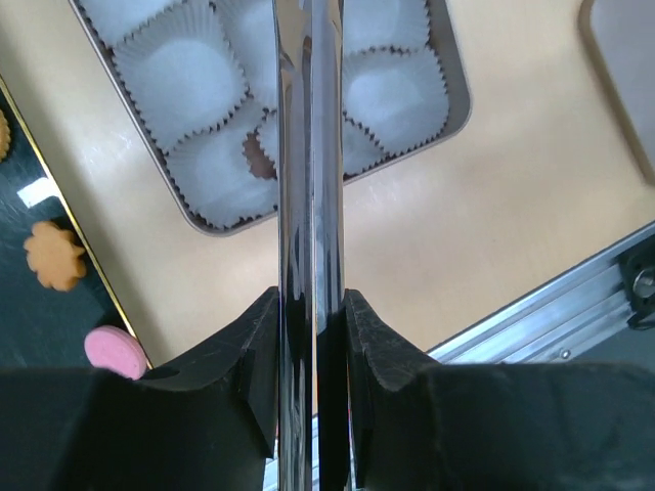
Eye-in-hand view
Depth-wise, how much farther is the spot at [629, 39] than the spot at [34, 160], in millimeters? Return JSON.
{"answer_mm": 66}
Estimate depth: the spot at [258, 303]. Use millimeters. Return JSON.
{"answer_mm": 126}
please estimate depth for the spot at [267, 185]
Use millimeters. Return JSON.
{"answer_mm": 250}
